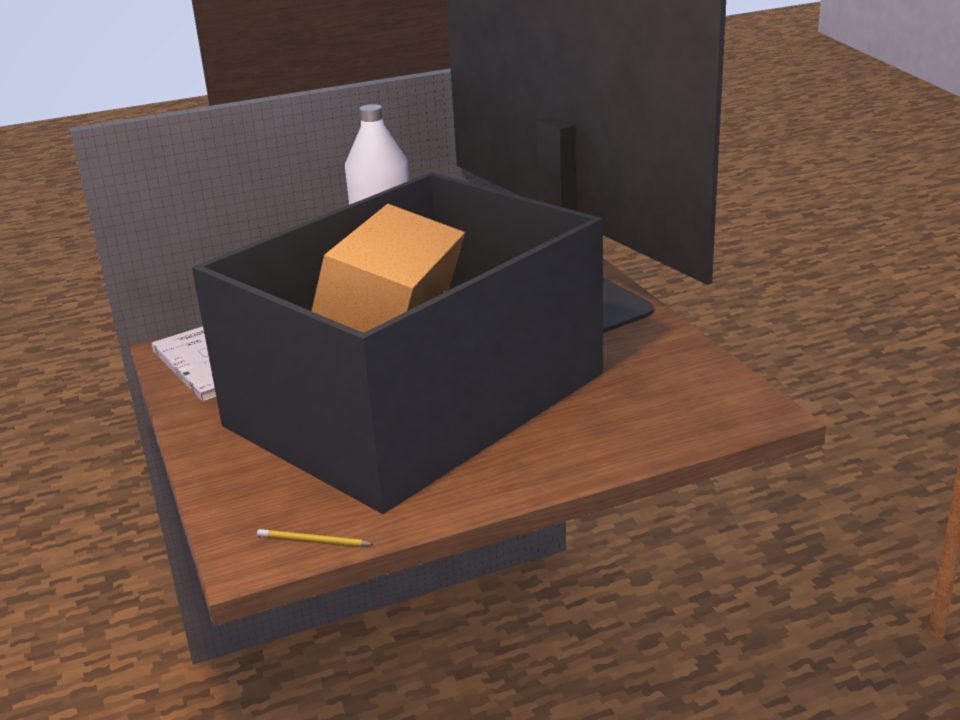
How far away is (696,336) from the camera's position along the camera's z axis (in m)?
1.594

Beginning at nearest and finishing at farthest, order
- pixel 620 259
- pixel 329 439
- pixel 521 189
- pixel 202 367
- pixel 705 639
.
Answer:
pixel 329 439 → pixel 202 367 → pixel 521 189 → pixel 705 639 → pixel 620 259

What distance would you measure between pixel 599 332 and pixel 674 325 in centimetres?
19.1

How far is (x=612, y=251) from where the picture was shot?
3.685m

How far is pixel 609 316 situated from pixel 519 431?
0.314m

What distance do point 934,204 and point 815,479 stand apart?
1775 millimetres

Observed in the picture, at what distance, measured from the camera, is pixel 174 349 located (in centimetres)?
161.1

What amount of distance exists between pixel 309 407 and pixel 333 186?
62.7cm

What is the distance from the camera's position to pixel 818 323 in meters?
3.174

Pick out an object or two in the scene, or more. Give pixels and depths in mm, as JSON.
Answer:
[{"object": "box", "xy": [386, 268], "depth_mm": 1287}]

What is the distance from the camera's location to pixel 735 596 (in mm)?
2202

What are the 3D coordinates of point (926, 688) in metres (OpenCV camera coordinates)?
(0.770, 0.566, 1.970)

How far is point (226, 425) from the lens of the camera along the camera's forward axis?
143.9 cm

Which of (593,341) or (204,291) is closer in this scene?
(204,291)

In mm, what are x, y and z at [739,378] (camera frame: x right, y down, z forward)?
(338, 24, 1486)

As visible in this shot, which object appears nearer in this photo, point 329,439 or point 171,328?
point 329,439

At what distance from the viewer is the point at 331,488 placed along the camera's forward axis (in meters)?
1.314

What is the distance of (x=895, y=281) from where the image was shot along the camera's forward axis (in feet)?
11.098
